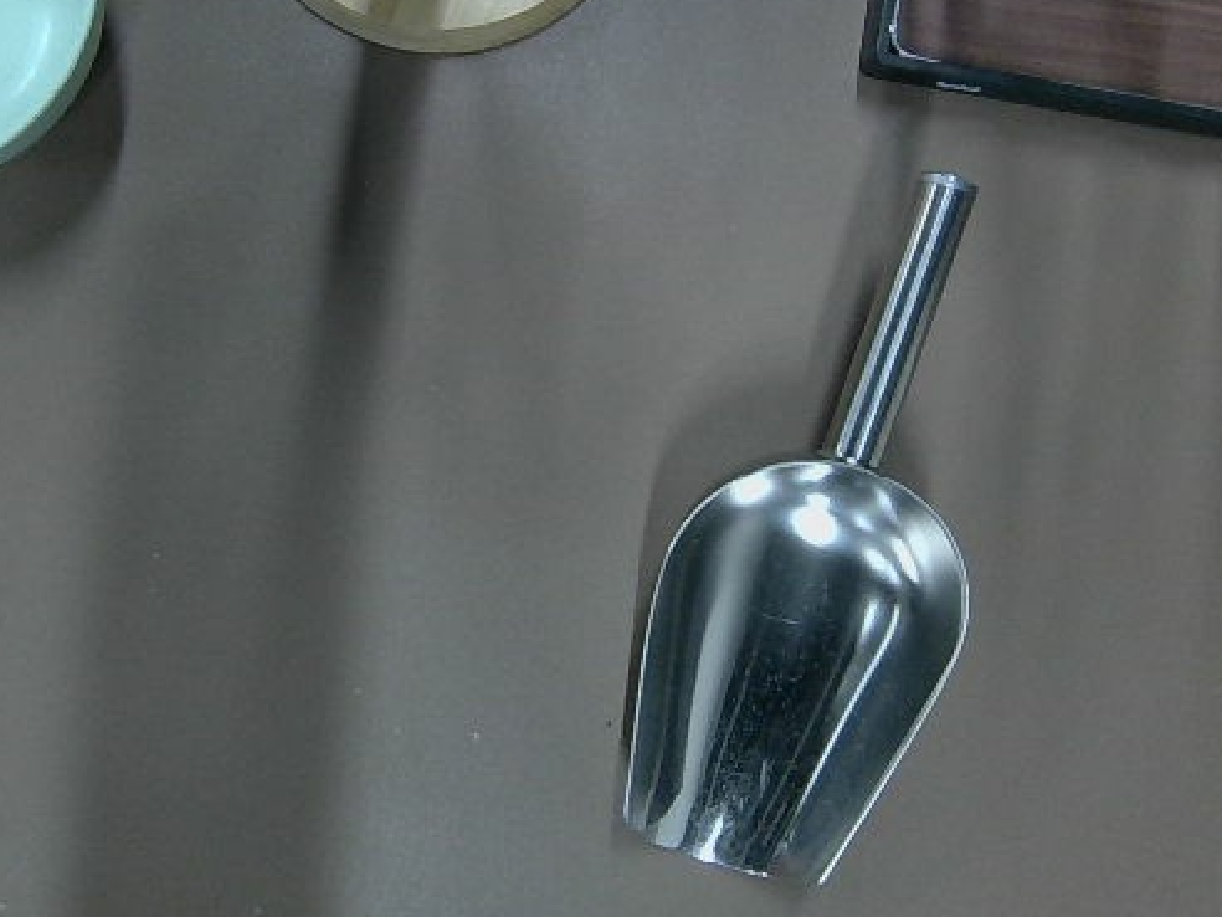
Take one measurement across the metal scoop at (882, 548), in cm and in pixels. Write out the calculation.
Real size ≈ 7.9 cm
Endpoints: (740, 477), (967, 590)
Apparent size = √((967 - 740)² + (590 - 477)²) = 254 px
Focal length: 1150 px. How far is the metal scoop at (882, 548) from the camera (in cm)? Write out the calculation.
Distance = focal length · real size / apparent size = 1150 · 7.9 / 254 = 35.8 cm
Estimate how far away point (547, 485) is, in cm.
39.8
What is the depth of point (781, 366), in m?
0.403
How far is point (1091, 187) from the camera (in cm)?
41.0
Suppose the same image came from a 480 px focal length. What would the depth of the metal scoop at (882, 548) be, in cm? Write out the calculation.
Distance = focal length · real size / apparent size = 480 · 7.9 / 254 = 14.9 cm
